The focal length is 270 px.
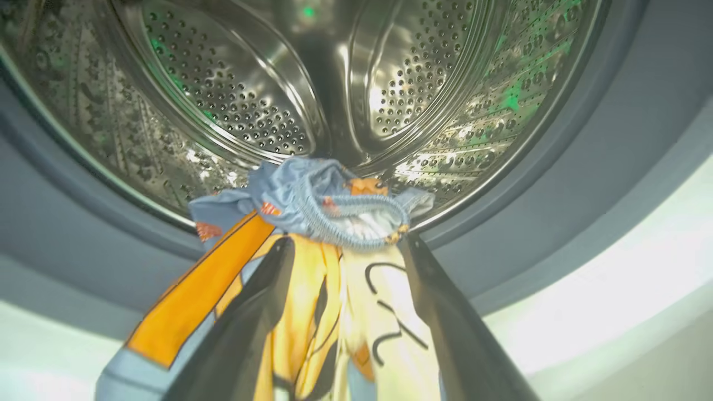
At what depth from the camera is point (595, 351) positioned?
0.161m

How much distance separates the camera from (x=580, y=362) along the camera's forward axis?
0.167 metres

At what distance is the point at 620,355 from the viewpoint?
0.157 meters
